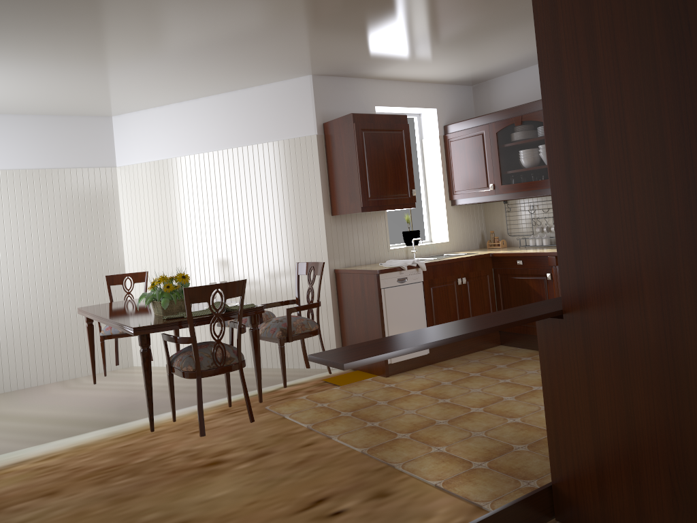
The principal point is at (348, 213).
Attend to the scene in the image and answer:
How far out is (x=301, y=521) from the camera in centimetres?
244

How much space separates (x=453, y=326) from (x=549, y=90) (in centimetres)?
90

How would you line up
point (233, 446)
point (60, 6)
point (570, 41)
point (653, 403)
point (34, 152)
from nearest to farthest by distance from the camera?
point (653, 403) < point (570, 41) < point (60, 6) < point (233, 446) < point (34, 152)

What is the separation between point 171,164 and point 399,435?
3.45 m

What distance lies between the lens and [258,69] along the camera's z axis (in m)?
4.69

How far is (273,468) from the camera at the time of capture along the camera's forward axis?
3.01 metres

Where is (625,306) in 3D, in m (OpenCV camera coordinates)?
(0.90, 0.30, 1.96)

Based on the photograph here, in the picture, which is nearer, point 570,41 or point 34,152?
point 570,41

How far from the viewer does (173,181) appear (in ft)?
18.4

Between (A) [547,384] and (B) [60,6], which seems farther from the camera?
(B) [60,6]

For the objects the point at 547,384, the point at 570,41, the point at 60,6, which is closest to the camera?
the point at 570,41

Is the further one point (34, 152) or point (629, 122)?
point (34, 152)

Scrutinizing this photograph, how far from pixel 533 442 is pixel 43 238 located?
456cm

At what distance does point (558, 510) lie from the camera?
2236mm

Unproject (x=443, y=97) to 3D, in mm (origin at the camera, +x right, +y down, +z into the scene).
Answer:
(922, -1128, 5841)

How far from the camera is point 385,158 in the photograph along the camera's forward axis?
4815 millimetres

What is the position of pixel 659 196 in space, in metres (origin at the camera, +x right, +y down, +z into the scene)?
(0.95, -0.05, 1.84)

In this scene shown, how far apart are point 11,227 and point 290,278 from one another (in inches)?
100

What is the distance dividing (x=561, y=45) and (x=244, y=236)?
371 centimetres

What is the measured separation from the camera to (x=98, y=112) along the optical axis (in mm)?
5689

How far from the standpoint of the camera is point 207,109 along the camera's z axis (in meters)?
5.45

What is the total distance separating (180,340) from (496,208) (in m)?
3.74

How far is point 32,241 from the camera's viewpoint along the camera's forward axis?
5445mm
